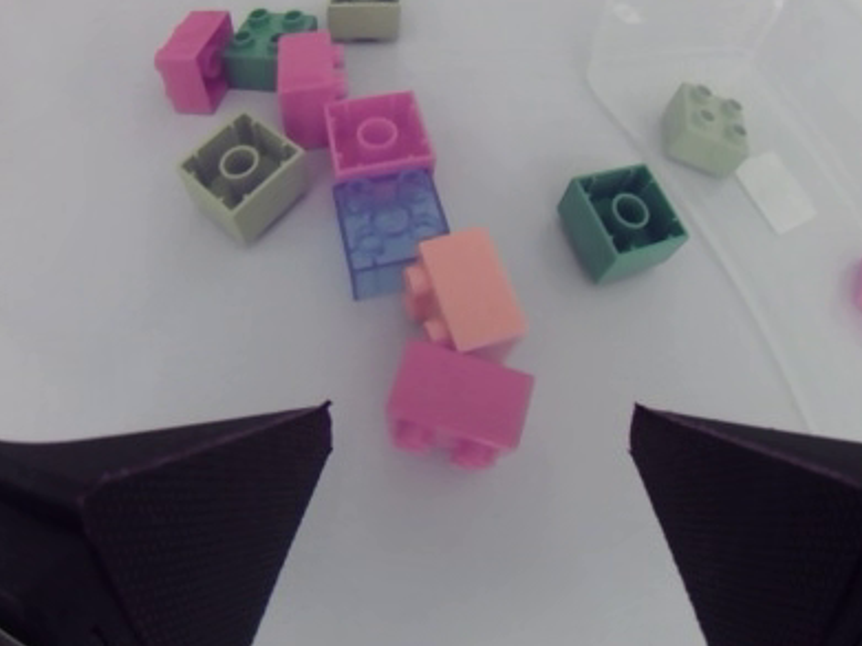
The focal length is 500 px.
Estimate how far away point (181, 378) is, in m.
0.13
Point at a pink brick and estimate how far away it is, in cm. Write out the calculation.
Position in the image: (459, 395)
Edges: (393, 390), (522, 427)
Apparent size = √((522 − 393)² + (427 − 390)²) = 134 px
Real size ≈ 3.1 cm
Distance from the camera = focal length × real size ÷ apparent size = 500 × 3.1 ÷ 134 = 11.6 cm
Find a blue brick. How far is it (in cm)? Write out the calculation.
Position in the image: (386, 206)
Edges: (342, 242), (446, 222)
Apparent size = √((446 − 342)² + (242 − 222)²) = 106 px
Real size ≈ 3.1 cm
Distance from the camera = focal length × real size ÷ apparent size = 500 × 3.1 ÷ 106 = 14.6 cm
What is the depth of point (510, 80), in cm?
20.4
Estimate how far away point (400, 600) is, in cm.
11.7
